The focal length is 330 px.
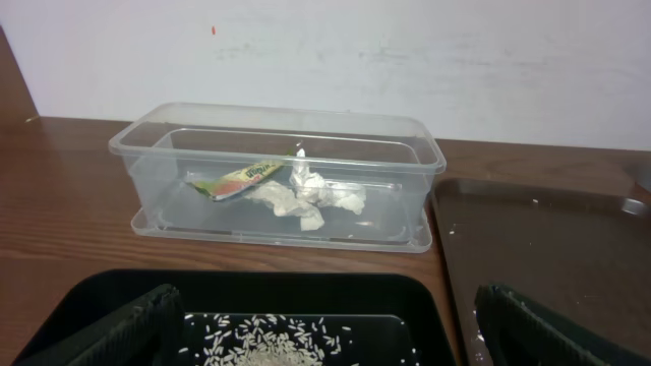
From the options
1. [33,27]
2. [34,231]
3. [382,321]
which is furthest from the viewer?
[33,27]

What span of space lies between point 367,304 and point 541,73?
0.522 meters

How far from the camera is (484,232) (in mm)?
387

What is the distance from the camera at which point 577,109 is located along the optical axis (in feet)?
1.923

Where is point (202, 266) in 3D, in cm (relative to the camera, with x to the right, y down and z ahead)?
(-12.3, 8.1, 32.3)

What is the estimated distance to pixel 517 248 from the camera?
36.5 centimetres

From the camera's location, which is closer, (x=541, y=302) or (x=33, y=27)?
(x=541, y=302)

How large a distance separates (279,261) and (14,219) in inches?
12.16

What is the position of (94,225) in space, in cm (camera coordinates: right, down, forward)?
(-26.2, 4.6, 36.7)

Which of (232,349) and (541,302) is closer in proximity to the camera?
(232,349)

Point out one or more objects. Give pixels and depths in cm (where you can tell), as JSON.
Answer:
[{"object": "clear container", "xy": [275, 121]}, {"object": "wrapper", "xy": [239, 182], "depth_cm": 31.8}]

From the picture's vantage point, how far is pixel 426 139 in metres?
0.364

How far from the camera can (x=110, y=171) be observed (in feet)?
1.533

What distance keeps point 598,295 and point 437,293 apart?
157mm

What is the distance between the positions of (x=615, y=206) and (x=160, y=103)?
0.742 m

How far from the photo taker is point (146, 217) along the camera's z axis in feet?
1.182

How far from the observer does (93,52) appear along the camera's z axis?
56.5cm

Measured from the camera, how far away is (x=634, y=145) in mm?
620
